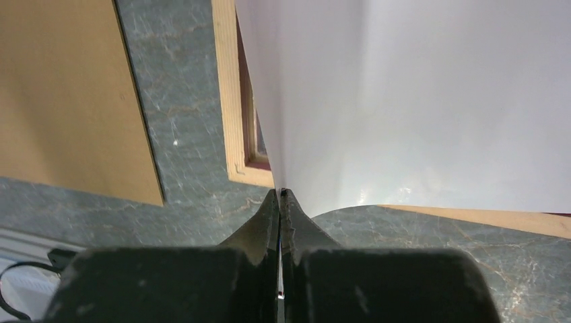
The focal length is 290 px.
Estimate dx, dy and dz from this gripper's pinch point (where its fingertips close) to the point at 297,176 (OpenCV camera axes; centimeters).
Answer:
(1.1, -0.7, 4.3)

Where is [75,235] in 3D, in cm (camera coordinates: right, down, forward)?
(-26.6, 9.3, 36.8)

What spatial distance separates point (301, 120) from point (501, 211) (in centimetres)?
13.5

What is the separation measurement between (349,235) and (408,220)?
0.049 metres

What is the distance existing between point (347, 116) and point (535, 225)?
0.131 m

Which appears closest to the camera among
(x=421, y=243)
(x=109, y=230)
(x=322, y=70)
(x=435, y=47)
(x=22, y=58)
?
(x=435, y=47)

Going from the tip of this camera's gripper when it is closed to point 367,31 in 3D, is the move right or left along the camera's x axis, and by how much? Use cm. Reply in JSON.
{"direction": "right", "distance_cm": 4.6}

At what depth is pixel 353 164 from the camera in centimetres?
19.3

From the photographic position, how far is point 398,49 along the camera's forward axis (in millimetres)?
155

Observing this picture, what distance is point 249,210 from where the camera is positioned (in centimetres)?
26.3

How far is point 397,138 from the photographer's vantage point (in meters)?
0.178

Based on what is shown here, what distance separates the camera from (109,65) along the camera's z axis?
23.0cm

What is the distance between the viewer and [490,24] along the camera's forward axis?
0.139 m

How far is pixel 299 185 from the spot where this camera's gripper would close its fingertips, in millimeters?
46

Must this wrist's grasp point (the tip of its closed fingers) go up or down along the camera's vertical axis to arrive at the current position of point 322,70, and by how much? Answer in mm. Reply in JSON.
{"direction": "up", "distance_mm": 71}

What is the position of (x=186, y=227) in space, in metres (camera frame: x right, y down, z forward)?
(-0.100, 0.066, 0.298)

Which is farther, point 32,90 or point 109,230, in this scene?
point 109,230

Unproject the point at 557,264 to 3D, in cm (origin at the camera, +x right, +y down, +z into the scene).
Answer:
(19.1, 7.1, 20.2)

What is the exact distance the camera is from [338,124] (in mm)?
183

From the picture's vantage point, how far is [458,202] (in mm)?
184

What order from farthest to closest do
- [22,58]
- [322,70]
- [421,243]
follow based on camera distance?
[22,58] → [421,243] → [322,70]

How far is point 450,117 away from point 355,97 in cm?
5.4

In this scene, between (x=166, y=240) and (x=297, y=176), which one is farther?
(x=166, y=240)

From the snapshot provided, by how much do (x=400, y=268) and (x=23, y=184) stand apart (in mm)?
456

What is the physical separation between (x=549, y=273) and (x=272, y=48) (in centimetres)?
24.7

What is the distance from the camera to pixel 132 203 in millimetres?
305

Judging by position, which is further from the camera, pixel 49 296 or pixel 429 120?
pixel 49 296
